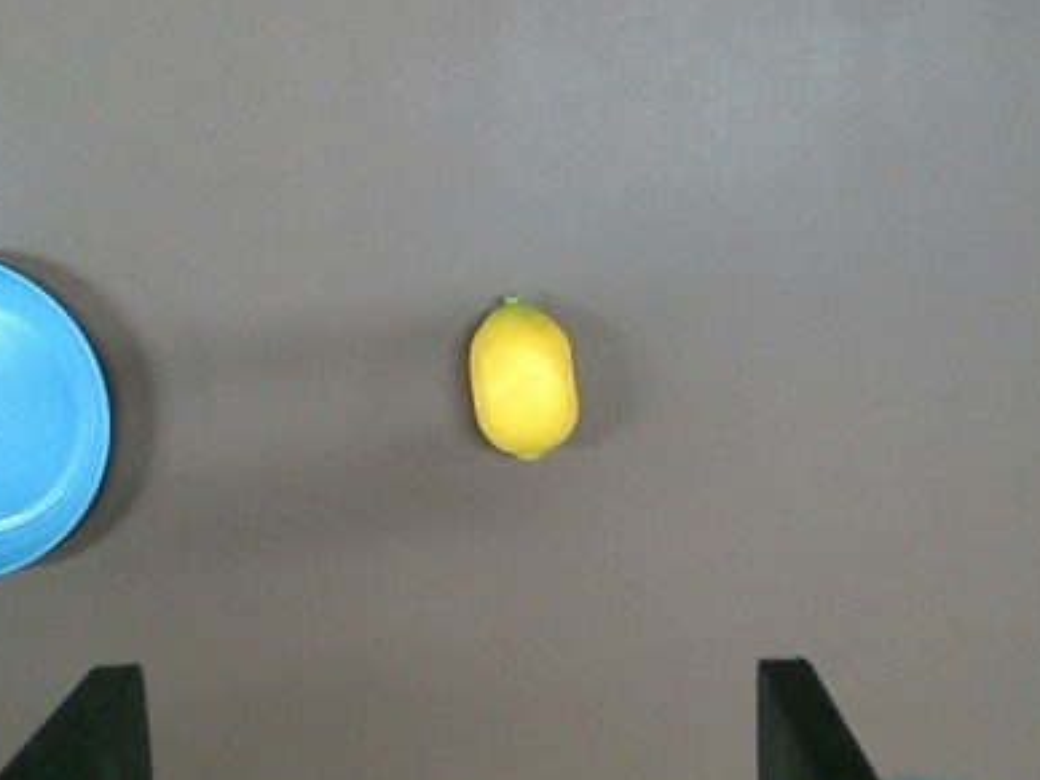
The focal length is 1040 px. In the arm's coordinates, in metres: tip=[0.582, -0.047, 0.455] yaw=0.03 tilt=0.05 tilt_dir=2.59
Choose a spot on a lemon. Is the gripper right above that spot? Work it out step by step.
Lemon: at (521, 349)
Where the gripper would land: (527, 341)
Gap right in the image ≈ -0.003 m
Gap up in the image ≈ -0.005 m
Image right, in the arm's axes = (cos(yaw), sin(yaw)) = (cos(0.03), sin(0.03)) = (1.000, 0.030)
Image up, in the arm's axes = (-sin(yaw), cos(yaw)) = (-0.030, 1.000)
Move = gap right × image right + gap up × image up = -0.003 × (1.000, 0.030) + (-0.005) × (-0.030, 1.000) = (-0.003, -0.005) m
New position = tip + move = (0.582, -0.047) + (-0.003, -0.005) = (0.579, -0.052) m
Distance to move = √((-0.003)² + (-0.005)²) = 0.006 m
Lined up (within 0.02 m)? 0.006 < 0.02, so yes
